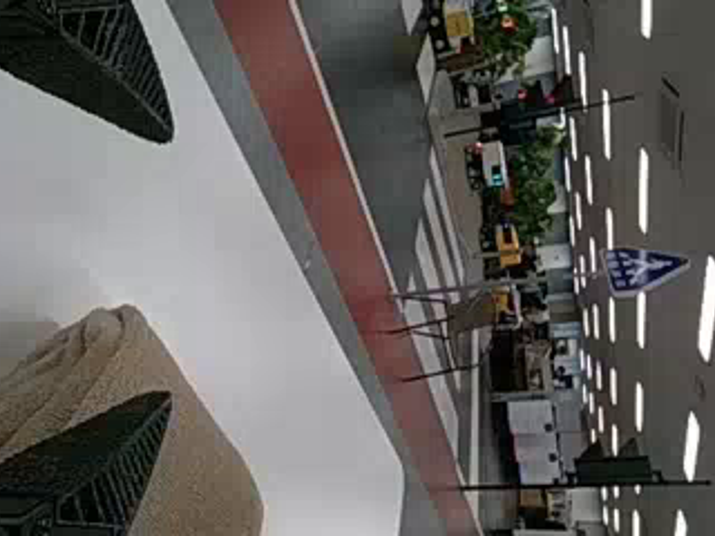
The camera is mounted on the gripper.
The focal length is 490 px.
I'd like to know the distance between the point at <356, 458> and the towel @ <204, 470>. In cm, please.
Roughly 41.6 centimetres.
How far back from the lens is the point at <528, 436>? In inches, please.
The depth is 324.2 inches.
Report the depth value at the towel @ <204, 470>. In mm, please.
The depth is 274 millimetres.
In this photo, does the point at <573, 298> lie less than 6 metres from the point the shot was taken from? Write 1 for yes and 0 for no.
0
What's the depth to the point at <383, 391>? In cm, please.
It's 333.1 centimetres away.
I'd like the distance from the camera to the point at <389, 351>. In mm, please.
Depth: 3584 millimetres.
